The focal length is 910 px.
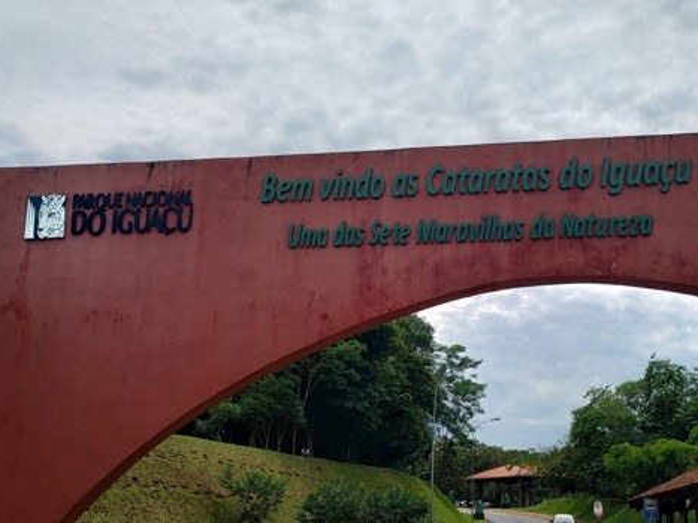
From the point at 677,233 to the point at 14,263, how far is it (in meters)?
8.53

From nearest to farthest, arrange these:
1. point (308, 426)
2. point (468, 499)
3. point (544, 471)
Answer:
point (308, 426), point (544, 471), point (468, 499)

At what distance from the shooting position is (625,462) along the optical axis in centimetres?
3888

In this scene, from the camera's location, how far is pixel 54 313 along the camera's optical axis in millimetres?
12032

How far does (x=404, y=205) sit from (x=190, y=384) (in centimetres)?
347

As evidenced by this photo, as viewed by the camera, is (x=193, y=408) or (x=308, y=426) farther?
(x=308, y=426)

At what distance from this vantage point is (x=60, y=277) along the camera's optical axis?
39.9ft

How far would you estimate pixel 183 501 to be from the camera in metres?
23.8

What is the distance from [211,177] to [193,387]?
2.79 metres

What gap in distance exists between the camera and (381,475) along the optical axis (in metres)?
42.7

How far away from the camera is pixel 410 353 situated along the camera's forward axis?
151ft

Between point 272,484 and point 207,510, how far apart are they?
97.5 inches

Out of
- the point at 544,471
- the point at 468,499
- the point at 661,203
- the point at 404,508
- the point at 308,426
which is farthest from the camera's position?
the point at 468,499

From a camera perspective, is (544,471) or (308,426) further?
(544,471)

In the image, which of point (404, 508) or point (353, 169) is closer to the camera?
point (353, 169)

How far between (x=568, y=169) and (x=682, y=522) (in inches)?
772

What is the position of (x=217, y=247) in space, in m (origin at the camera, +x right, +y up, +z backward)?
(-1.70, 0.18, -11.76)

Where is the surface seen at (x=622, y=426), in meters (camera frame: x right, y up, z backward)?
(13.06, -7.89, -43.58)

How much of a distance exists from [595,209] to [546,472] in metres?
42.1

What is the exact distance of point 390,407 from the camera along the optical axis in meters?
42.9

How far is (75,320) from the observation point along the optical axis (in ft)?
39.2

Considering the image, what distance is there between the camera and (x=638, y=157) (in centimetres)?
1075

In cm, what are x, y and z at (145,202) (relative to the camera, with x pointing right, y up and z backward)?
(-272, 79, -1220)
